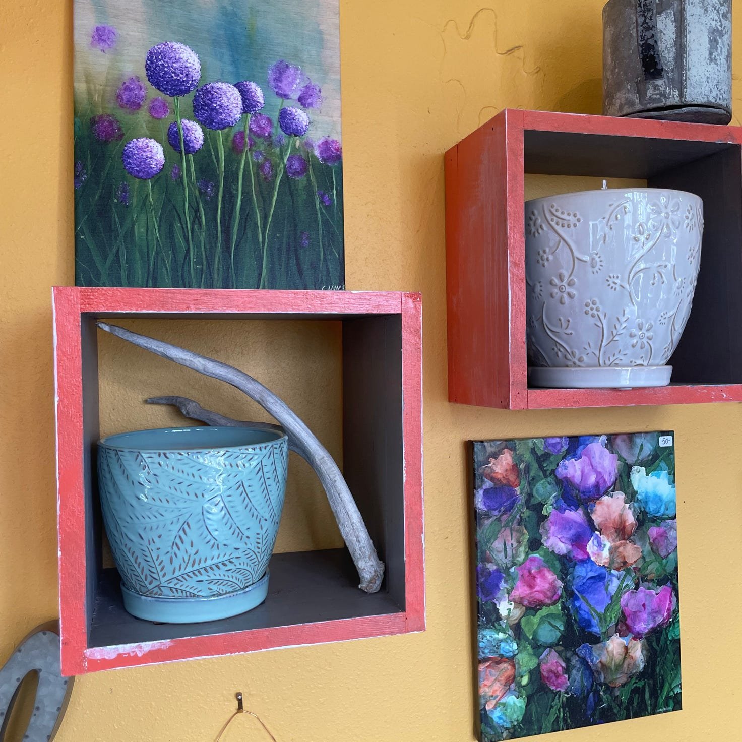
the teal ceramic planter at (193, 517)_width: 0.153 metres
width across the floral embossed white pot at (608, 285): 0.145 metres
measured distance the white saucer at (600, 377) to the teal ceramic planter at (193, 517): 0.354 metres
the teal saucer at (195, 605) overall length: 0.109 metres
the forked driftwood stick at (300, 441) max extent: 0.315 metres
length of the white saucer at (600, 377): 0.119 metres
